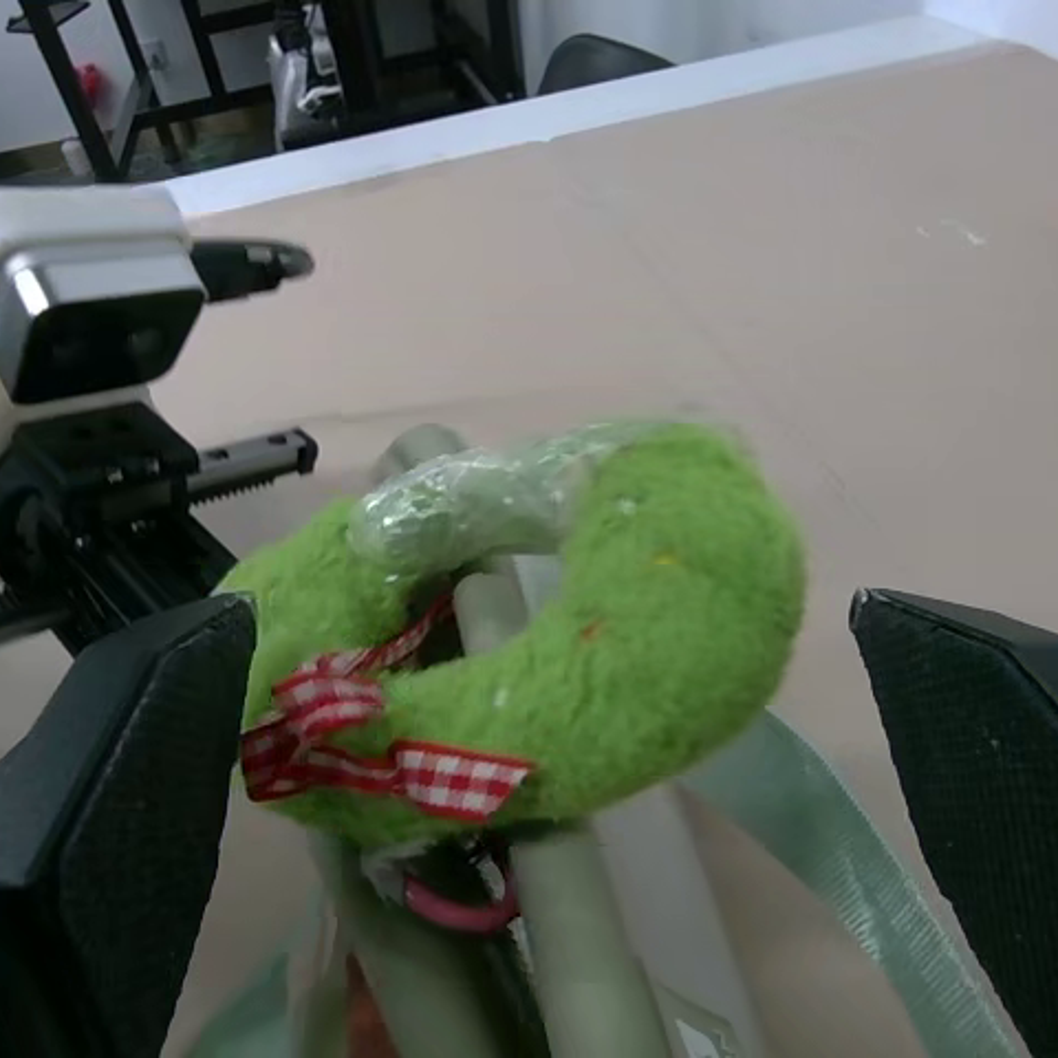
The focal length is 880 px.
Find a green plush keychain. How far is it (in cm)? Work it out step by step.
Position in the image: (655, 651)
Opposite edges: (481, 453), (554, 819)
Size in pixels = √((554 - 481)² + (819 - 453)²) = 373 px
Actual size ≈ 4.3 cm
Depth = focal length · actual size / size in pixels = 880 · 4.3 / 373 = 10.1 cm
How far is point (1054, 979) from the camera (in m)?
0.068
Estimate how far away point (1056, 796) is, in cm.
6.7
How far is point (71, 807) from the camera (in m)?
0.061
